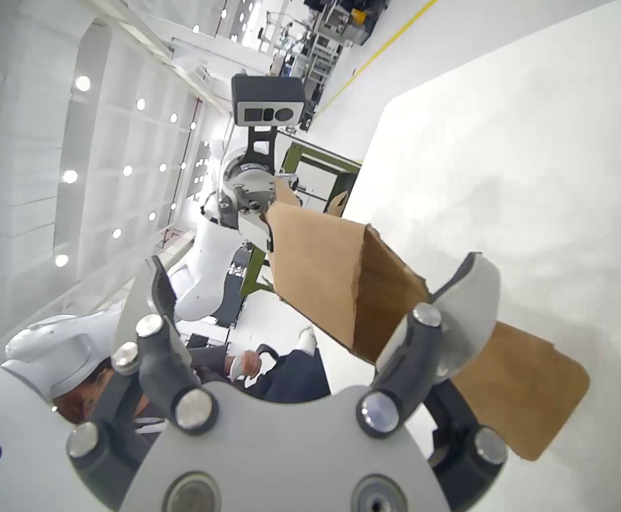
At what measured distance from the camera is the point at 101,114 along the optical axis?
3669mm

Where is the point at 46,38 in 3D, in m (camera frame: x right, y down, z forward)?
(-3.457, -2.833, 2.478)

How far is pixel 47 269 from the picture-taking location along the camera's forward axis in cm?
360.3

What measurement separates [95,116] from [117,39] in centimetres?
135.3

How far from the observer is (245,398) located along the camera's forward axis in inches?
2.46

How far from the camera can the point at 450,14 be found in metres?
1.466

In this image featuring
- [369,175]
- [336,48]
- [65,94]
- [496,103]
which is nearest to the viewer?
[496,103]

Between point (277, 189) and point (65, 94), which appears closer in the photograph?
point (277, 189)

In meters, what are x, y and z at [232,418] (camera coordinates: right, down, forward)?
(-0.019, 0.039, 0.059)

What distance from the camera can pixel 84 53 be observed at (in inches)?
120.67

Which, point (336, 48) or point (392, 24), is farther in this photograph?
point (336, 48)

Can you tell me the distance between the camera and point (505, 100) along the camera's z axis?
256mm

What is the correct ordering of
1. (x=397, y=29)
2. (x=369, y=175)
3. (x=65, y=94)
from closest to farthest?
1. (x=369, y=175)
2. (x=397, y=29)
3. (x=65, y=94)

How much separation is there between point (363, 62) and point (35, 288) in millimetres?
5920

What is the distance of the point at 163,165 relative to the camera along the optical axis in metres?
5.712

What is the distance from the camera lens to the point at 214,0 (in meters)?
4.771

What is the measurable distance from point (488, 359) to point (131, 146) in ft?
20.405

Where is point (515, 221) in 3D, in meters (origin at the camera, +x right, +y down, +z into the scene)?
(0.190, -0.032, 0.227)

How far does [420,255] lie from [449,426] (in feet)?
0.972

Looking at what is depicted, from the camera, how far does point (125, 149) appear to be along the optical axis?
14.558 ft

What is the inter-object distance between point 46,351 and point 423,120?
0.776m

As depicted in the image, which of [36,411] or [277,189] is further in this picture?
[36,411]

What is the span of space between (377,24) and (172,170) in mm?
5580
